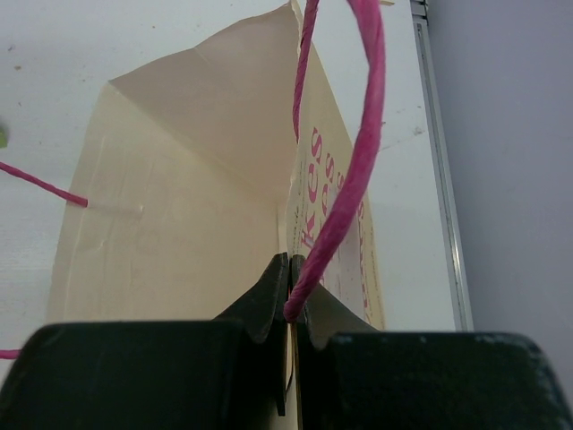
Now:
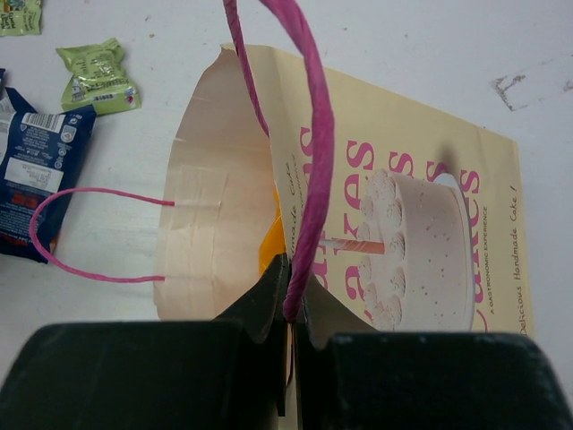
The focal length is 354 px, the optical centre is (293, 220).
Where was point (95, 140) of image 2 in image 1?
out of view
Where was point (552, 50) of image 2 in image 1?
[403, 102]
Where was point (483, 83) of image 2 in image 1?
[354, 127]
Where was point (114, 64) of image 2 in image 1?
out of view
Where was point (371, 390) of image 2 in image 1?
on the gripper
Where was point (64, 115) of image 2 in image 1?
out of view
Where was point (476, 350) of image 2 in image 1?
on the gripper
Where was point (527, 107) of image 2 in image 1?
[389, 148]
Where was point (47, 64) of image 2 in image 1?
out of view
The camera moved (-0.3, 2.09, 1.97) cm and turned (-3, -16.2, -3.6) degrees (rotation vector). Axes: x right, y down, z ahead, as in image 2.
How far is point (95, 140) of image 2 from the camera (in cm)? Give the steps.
In image 1: out of view, so can't triangulate
Depth: about 42.8 cm
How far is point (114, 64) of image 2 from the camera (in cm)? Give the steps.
In image 1: out of view, so can't triangulate
Depth: about 42.3 cm
